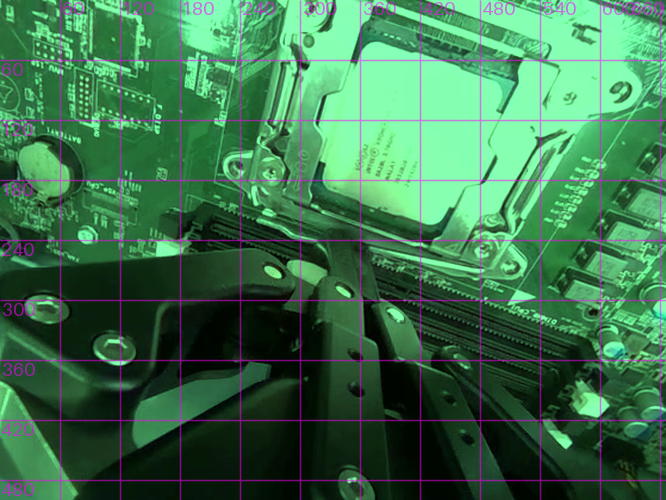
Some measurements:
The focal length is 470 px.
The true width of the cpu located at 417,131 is 47 millimetres.
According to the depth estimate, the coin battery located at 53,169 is 164 millimetres from the camera.
